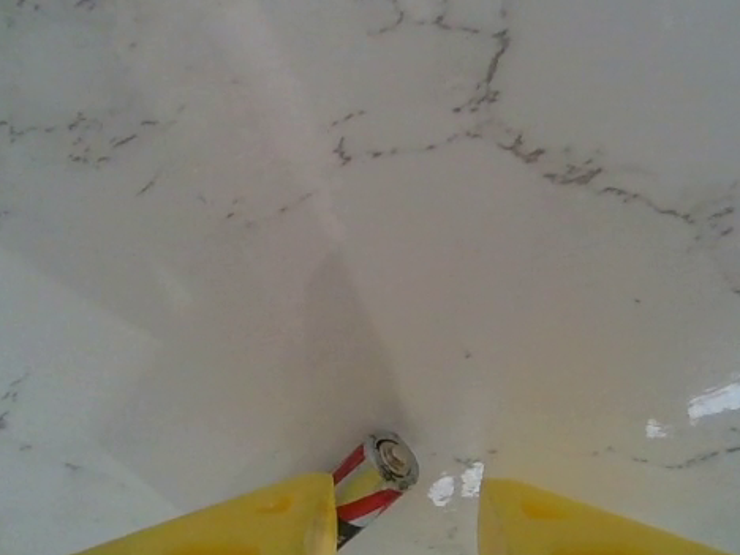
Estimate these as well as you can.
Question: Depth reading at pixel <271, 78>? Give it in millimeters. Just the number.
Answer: 84

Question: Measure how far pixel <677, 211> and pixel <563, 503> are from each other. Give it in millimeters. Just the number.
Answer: 40

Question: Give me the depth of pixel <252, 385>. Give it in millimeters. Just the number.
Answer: 102

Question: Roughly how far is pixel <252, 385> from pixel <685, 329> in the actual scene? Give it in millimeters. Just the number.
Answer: 66

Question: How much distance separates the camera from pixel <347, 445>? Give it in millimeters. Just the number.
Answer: 102

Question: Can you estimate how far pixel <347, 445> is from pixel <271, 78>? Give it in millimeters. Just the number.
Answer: 58

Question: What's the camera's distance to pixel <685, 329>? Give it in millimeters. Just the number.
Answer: 82

